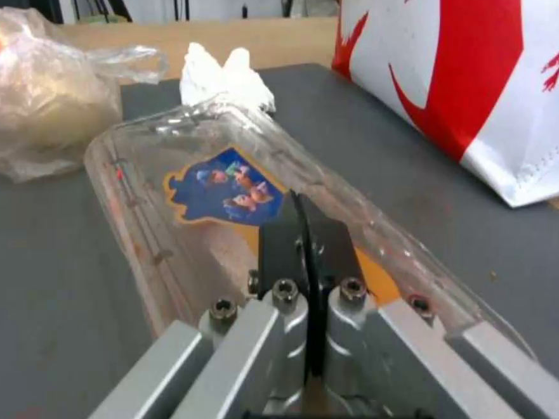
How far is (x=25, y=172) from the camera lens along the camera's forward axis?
0.604 ft

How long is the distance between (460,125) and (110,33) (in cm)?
50.7

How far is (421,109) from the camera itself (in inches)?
10.63

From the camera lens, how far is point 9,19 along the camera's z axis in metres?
0.180

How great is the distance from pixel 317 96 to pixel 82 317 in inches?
11.11

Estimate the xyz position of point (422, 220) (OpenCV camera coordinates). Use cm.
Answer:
(9.6, 0.6, 20.8)

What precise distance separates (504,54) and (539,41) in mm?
17

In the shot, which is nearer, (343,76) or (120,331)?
(120,331)

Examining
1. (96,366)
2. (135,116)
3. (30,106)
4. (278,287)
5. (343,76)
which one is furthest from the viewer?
(343,76)

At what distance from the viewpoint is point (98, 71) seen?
0.633 feet

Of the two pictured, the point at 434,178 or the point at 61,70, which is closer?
the point at 61,70

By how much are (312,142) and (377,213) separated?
85mm

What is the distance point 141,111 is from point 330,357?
261 mm

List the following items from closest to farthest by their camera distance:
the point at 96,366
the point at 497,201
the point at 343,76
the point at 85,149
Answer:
the point at 96,366 < the point at 85,149 < the point at 497,201 < the point at 343,76

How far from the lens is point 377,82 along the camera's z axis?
328 millimetres

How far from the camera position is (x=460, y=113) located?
0.770 ft

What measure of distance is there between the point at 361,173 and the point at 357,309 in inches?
6.26

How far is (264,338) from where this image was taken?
0.257ft

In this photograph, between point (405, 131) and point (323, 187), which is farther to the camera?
point (405, 131)

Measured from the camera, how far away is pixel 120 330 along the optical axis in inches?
5.24

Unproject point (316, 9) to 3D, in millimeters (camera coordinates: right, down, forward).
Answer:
(254, -1024, 2106)

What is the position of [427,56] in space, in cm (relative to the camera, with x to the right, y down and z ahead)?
(11.8, -9.2, 24.9)

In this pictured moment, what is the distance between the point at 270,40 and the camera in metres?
0.529
